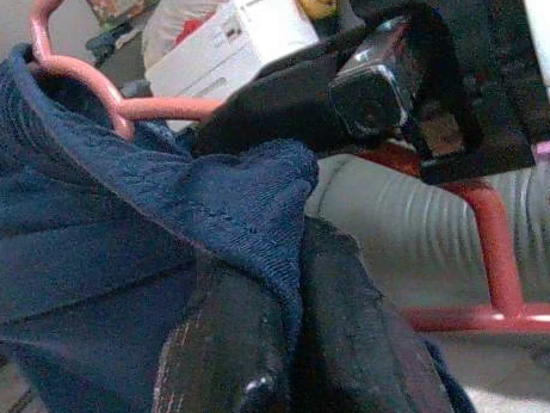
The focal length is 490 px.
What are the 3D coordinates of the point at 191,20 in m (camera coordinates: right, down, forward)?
(-0.190, -0.421, 1.066)

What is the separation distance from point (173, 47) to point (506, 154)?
1.07m

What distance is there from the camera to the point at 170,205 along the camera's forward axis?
0.270 ft

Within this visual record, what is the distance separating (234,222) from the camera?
7.1 cm

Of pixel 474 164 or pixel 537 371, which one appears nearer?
pixel 474 164

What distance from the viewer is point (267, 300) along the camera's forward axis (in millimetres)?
63

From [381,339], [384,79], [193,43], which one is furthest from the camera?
[193,43]

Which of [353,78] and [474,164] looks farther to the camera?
[474,164]

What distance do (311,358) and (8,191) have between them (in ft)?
0.43

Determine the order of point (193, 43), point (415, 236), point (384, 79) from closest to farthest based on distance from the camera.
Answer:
point (384, 79)
point (415, 236)
point (193, 43)

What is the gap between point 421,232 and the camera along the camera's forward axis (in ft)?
2.68

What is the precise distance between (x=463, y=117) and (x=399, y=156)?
0.063ft

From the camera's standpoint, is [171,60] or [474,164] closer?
[474,164]

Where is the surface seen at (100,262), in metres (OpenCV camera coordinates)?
(-0.052, 0.016, 0.139)

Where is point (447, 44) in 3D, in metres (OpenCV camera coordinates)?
(0.037, -0.034, 0.104)

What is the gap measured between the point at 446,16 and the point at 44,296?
13.6 cm

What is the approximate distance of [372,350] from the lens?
0.06m

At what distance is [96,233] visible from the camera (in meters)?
0.14

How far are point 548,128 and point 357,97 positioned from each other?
0.05m

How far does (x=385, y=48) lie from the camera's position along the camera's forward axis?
96 mm

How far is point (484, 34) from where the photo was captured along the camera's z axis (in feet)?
0.33

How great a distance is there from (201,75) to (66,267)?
983mm

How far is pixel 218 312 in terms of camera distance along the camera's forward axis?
0.06 meters
